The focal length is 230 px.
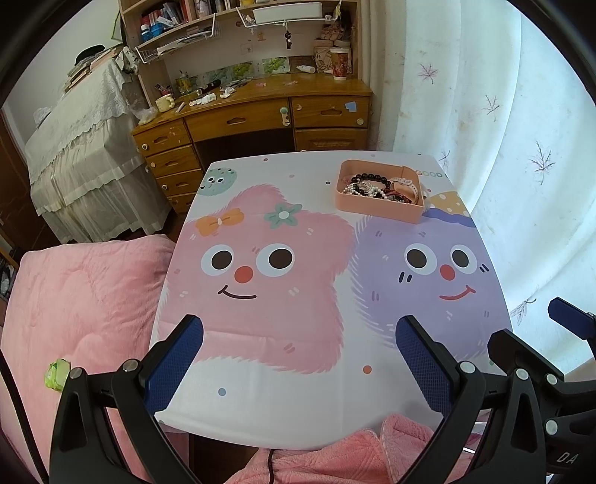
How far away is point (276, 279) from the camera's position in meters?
0.382

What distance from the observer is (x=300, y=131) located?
92.4 cm

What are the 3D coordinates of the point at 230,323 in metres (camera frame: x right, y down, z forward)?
(-0.106, 0.113, 0.344)

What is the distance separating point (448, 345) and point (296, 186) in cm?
44.6

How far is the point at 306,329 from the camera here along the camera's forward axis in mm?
330

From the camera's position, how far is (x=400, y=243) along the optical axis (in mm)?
398

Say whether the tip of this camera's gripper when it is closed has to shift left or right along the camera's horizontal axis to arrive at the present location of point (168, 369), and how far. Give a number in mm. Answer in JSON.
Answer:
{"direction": "left", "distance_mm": 51}

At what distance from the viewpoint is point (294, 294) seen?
1.193 ft

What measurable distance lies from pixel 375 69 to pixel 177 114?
2.937ft

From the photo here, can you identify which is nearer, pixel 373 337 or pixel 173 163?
pixel 373 337

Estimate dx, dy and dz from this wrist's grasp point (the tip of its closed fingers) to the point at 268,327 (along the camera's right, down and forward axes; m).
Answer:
(-0.043, 0.079, 0.206)

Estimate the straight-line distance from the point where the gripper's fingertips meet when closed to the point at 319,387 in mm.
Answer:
215

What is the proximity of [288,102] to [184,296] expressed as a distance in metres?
0.846

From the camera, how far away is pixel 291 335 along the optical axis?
1.072 ft

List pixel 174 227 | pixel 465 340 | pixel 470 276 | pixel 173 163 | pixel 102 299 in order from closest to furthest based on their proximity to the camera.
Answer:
pixel 465 340
pixel 470 276
pixel 102 299
pixel 173 163
pixel 174 227

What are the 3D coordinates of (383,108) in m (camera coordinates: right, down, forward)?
(0.328, -0.548, 0.701)

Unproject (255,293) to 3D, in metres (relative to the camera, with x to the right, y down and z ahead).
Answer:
(-0.068, 0.068, 0.371)

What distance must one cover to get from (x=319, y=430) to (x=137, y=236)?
5.229 ft

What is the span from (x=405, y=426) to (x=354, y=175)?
50.2cm

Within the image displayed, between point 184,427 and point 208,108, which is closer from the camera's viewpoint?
point 184,427

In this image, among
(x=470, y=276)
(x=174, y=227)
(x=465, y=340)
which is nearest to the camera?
(x=465, y=340)

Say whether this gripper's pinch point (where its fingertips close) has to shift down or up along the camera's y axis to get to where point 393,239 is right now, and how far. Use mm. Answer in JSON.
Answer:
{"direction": "up", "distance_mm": 59}

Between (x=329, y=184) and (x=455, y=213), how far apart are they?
0.306m

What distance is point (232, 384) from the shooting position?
11.35 inches

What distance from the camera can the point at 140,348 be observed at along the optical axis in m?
0.473

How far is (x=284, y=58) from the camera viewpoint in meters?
0.998

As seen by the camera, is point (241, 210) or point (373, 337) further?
point (241, 210)
